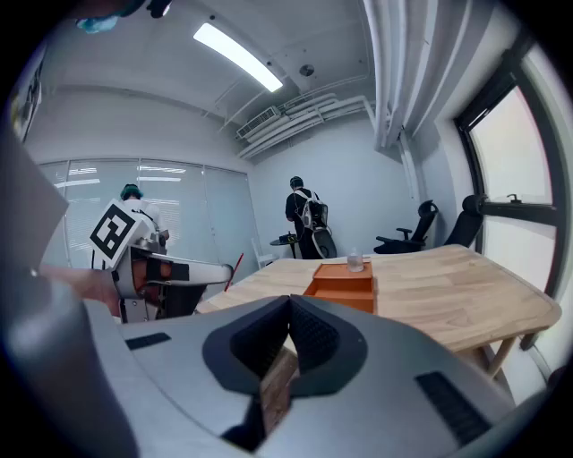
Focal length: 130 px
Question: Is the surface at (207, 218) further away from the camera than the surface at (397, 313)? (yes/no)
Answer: yes

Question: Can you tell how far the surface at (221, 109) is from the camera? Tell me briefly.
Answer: Approximately 1.89 metres.

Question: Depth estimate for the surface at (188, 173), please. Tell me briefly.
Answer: Roughly 1.87 metres.

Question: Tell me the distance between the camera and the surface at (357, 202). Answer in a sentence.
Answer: It's about 2.11 metres away.

